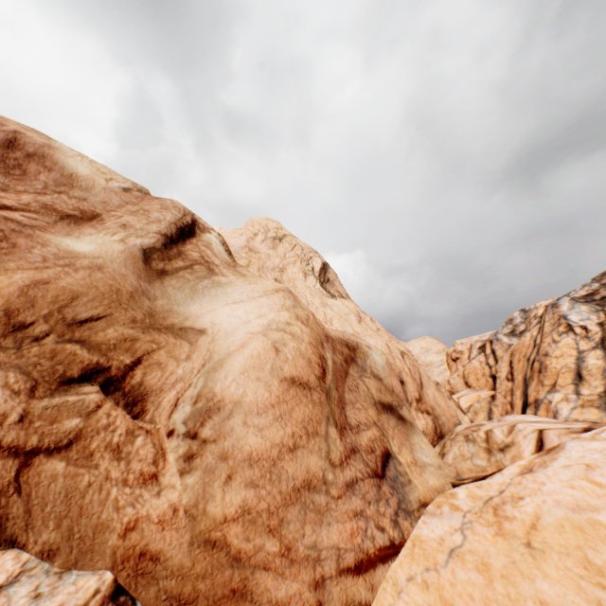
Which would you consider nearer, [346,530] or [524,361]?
[346,530]

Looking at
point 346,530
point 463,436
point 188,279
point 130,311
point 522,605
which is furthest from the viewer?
point 463,436

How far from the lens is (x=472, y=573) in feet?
17.1

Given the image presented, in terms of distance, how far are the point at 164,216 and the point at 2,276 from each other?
12.6 ft

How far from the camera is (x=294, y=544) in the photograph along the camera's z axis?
18.0ft

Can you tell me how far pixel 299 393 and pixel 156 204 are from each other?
267 inches

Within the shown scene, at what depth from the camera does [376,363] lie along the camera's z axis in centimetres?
980

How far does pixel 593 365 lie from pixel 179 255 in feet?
67.8

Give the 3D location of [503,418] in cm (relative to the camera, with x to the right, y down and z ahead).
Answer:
(799, 459, 1209)

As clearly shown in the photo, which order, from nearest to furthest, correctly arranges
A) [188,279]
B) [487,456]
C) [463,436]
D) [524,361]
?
[188,279], [487,456], [463,436], [524,361]

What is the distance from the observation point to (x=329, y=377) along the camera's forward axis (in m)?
7.09

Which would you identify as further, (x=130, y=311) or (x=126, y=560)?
(x=130, y=311)

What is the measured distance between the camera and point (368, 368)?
31.2 ft

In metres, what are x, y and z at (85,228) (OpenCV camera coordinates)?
(-5.53, -1.89, 7.71)

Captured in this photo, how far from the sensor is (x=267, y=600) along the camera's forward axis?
5.19 meters

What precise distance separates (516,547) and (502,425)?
4.42 metres

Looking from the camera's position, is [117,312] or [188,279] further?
[188,279]

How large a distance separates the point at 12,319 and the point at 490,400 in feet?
102

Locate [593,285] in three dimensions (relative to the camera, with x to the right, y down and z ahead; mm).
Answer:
(19680, -1188, 20547)

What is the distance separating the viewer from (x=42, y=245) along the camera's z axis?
22.3 ft

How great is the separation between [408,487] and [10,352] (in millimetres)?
8550

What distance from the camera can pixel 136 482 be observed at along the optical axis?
4.96 meters

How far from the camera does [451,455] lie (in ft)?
31.7
